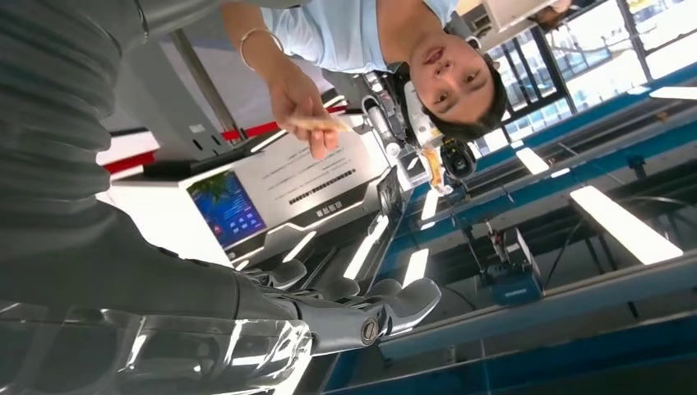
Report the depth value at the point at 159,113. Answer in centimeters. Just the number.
123.2
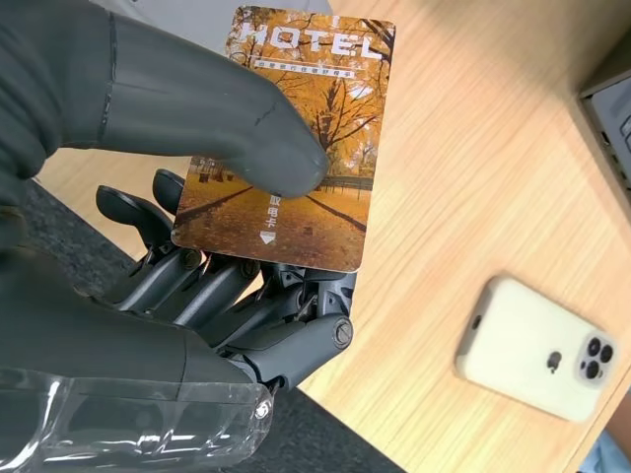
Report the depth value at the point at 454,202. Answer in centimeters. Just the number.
30.3
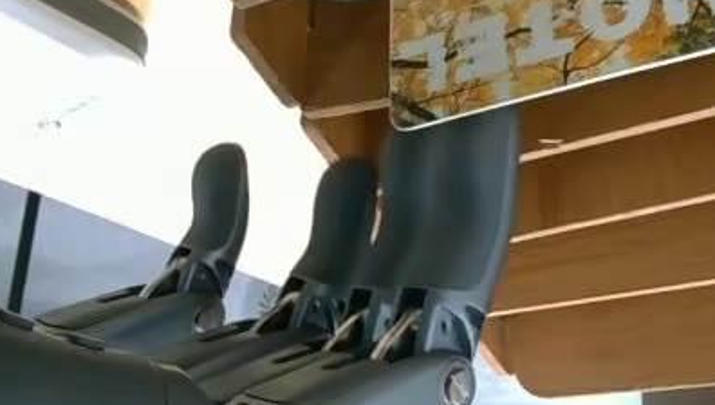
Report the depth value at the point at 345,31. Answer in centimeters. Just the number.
17.4
